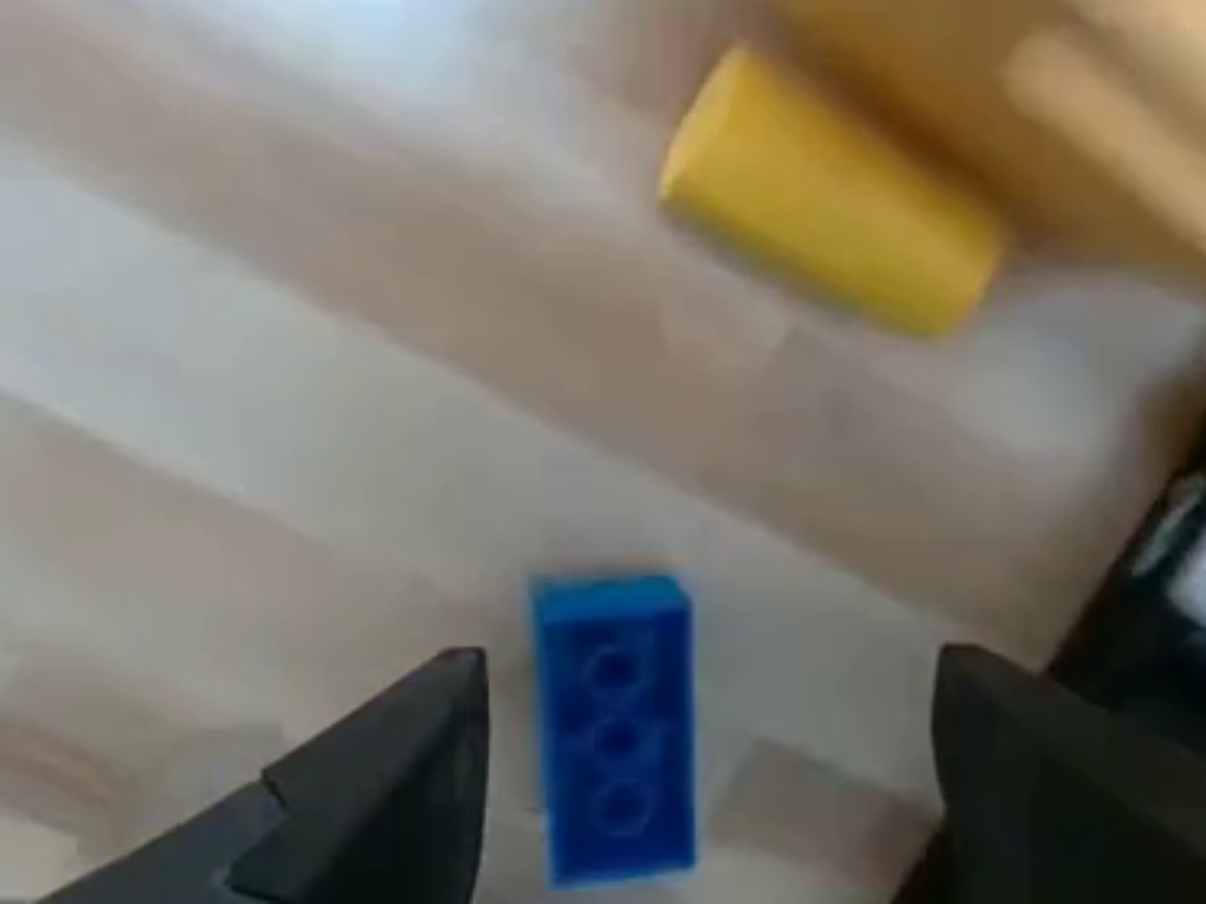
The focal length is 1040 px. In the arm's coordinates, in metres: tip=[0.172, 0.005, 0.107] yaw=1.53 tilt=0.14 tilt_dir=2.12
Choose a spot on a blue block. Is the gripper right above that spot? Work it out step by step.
Blue block: pixel (615, 725)
Spot straight below the gripper: (592, 448)
Offset right in the image ≈ 0.004 m
Offset up in the image ≈ -0.058 m
Image right, in the arm's axes = (cos(yaw), sin(yaw)) = (cos(1.53), sin(1.53)) = (0.041, 0.999)
Image up, in the arm's axes = (-sin(yaw), cos(yaw)) = (-0.999, 0.041)
Move = offset right · image right + offset up · image up = 0.004 · (0.041, 0.999) + (-0.058) · (-0.999, 0.041) = (0.058, 0.002) m
Goal = tip + move = (0.172, 0.005) + (0.058, 0.002) = (0.230, 0.007) m
Length of the move = √(0.058² + 0.002²) = 0.058 m
Lined up (within 0.02 m)? 0.058 ≥ 0.02, so no
